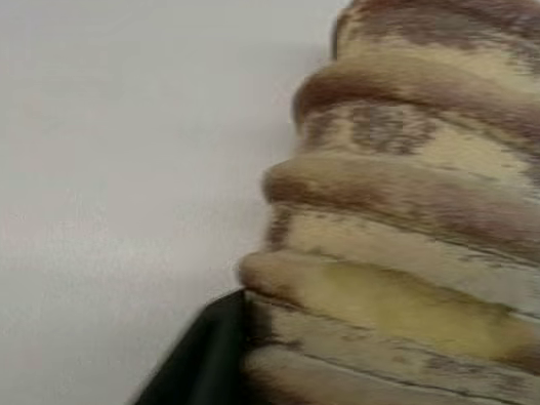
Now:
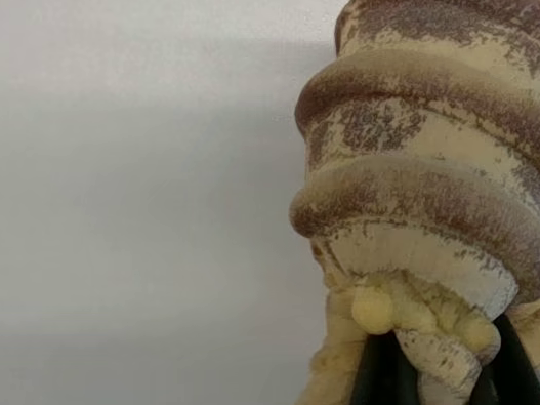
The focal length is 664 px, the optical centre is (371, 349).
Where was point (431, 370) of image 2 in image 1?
moved
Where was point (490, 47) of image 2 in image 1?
moved
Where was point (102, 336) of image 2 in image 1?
out of view
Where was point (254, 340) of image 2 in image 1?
out of view
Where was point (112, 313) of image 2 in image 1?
out of view
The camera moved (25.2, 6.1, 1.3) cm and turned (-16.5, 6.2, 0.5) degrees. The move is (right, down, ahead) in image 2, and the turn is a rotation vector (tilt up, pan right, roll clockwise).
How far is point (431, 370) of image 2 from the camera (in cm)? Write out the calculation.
Match in image 1: it moved, so can't triangulate
Estimated depth ≈ 10.2 cm
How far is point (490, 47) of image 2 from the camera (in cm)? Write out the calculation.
Match in image 1: it moved, so can't triangulate
Estimated depth ≈ 10.7 cm
